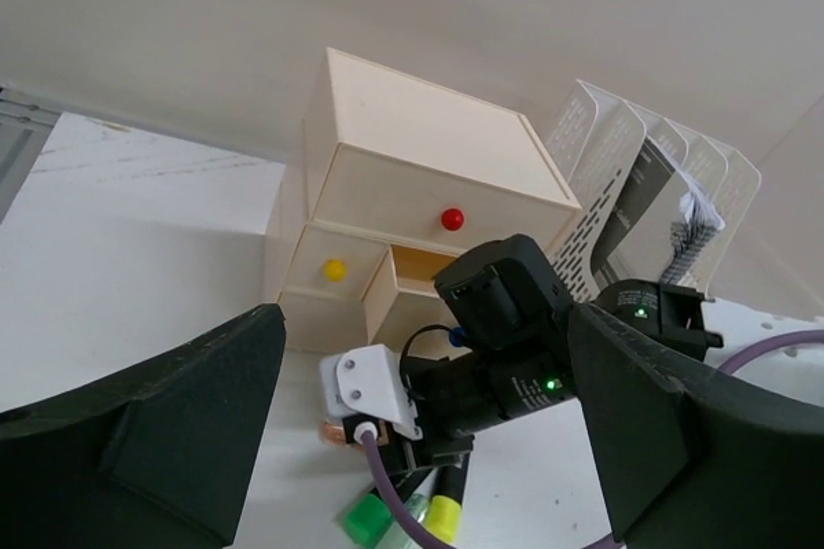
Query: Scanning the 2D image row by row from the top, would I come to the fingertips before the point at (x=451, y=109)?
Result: No.
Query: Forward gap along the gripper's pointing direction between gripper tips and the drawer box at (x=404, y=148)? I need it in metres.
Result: Around 0.248 metres to go.
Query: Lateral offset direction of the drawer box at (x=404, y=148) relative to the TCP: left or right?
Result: Easy: left.
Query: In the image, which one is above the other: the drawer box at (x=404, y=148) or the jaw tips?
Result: The drawer box at (x=404, y=148) appears above the jaw tips in the image.
